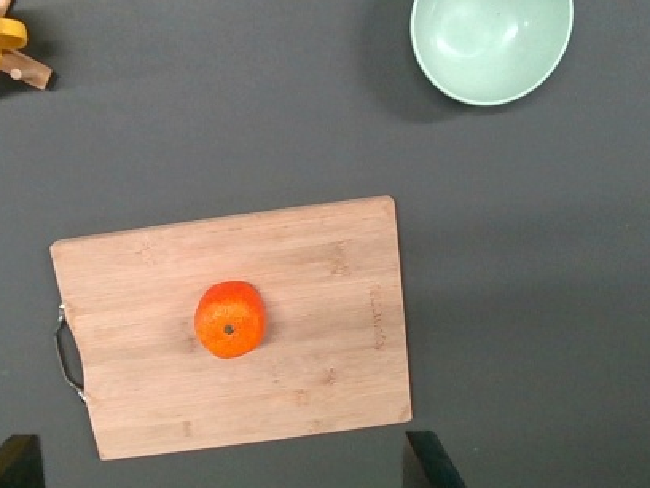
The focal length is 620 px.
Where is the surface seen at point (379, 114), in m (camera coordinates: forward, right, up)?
(0.583, 0.050, 0.121)

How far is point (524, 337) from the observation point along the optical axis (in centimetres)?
65.7

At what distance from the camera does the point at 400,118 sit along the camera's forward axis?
586 mm

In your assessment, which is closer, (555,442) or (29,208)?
(29,208)

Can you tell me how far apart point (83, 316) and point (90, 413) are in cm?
10.9

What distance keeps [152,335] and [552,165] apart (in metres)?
0.423

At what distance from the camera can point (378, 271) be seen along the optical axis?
1.994ft

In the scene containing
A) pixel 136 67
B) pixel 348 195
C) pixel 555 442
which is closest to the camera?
pixel 136 67

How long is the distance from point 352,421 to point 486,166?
11.45 inches

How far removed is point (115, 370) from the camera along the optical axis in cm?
60.9

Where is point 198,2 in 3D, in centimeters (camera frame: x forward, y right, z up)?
(53.9, -11.3, 21.5)

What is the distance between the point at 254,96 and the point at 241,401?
305 millimetres

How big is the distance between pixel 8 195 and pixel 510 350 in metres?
0.525

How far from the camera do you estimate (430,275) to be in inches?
24.76

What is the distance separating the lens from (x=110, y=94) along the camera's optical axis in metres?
0.550

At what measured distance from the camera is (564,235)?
2.076 ft

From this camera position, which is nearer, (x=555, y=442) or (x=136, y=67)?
(x=136, y=67)

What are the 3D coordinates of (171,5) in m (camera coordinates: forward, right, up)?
(0.537, -0.137, 0.213)

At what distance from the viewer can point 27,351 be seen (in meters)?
0.604

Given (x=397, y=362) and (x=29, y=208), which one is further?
(x=397, y=362)

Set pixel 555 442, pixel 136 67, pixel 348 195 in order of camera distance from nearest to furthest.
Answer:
pixel 136 67
pixel 348 195
pixel 555 442

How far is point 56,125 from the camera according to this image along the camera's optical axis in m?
0.552

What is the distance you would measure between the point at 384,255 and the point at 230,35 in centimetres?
25.0
